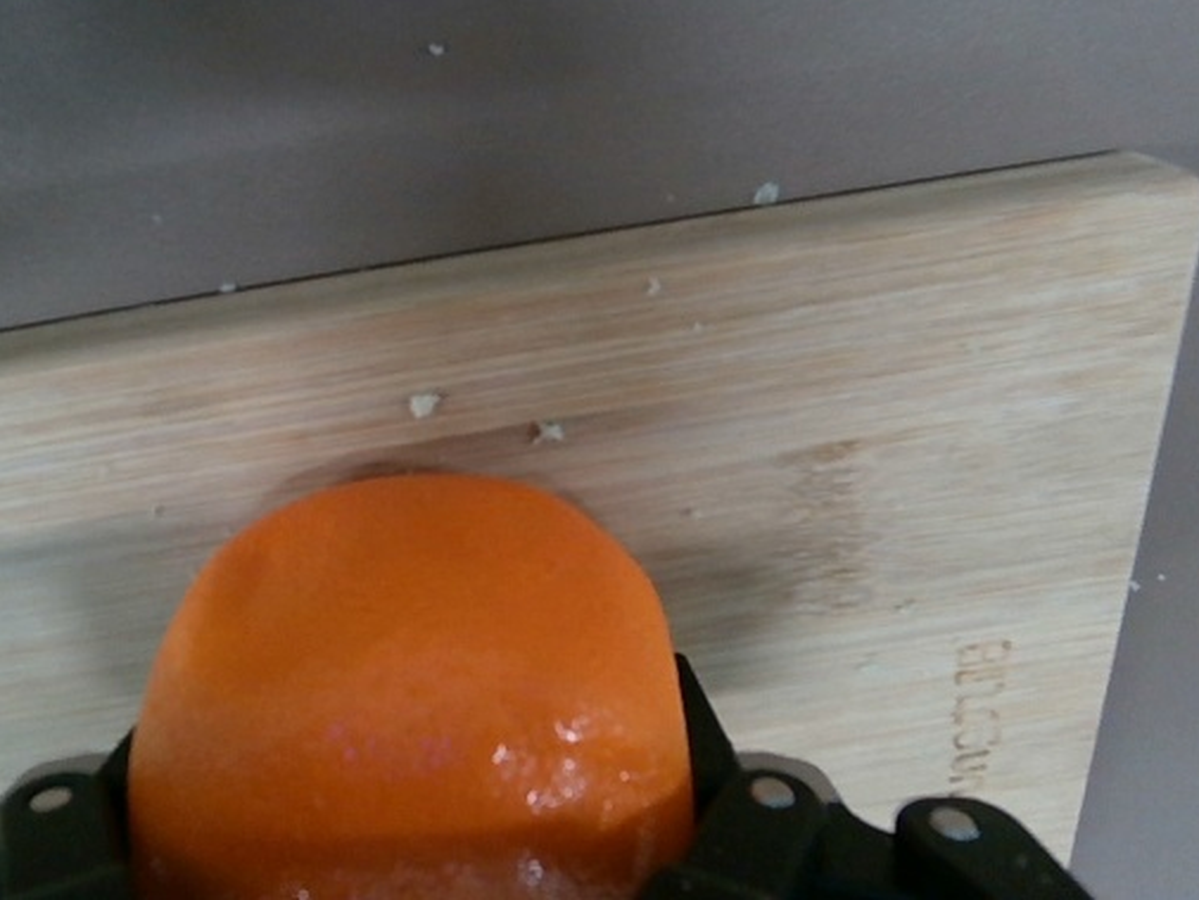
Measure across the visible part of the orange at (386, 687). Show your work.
Real size ≈ 6.8 cm
Endpoints: (148, 687), (677, 687)
Apparent size = 677 - 148 = 529 px
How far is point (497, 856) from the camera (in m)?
0.102
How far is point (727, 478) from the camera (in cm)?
14.5
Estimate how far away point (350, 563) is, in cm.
12.1
